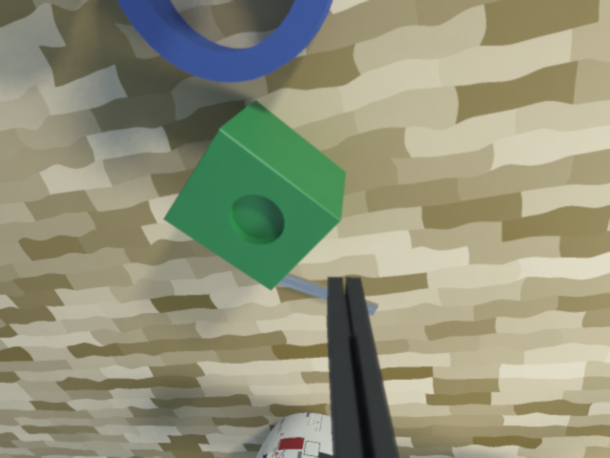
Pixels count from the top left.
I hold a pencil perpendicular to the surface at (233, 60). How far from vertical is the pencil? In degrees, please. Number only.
0
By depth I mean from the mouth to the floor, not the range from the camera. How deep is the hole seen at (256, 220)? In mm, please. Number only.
5
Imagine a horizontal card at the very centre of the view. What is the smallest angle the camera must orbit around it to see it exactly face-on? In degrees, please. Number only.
32
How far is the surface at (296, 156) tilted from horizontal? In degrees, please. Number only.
90
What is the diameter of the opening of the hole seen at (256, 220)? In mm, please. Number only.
27
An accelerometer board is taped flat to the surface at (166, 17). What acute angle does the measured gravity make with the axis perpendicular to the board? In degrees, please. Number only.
89
